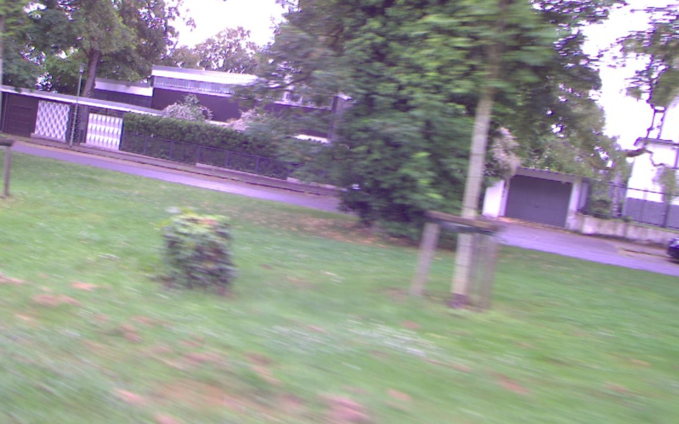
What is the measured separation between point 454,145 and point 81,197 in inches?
311

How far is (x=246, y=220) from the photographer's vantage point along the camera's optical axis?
12.9m

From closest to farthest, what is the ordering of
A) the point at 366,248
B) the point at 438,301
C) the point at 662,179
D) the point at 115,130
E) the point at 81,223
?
the point at 438,301, the point at 81,223, the point at 366,248, the point at 662,179, the point at 115,130

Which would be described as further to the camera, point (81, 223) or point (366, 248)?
point (366, 248)

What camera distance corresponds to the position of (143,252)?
747 centimetres

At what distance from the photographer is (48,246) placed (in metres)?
7.00

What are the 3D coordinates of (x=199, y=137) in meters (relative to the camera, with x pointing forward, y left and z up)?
(34.11, 8.38, 4.23)

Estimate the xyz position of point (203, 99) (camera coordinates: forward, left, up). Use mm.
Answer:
(41004, 9758, 7772)

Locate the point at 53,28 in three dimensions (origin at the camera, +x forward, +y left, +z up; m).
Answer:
(18.14, 9.37, 5.76)

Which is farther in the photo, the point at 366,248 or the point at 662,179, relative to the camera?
the point at 662,179

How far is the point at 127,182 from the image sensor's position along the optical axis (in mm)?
17456

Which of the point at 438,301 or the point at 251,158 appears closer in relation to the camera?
the point at 438,301

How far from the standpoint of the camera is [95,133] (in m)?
37.6

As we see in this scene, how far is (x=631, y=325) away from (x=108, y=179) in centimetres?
1477

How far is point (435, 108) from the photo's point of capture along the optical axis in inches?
416

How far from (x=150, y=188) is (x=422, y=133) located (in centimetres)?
902

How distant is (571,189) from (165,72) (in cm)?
2891

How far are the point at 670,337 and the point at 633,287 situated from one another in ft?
14.1

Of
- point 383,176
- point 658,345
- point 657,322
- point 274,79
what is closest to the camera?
point 658,345

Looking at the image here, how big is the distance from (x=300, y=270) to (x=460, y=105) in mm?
4497

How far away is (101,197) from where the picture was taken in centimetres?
1243

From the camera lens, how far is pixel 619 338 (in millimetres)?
6373

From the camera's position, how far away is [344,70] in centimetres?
1151
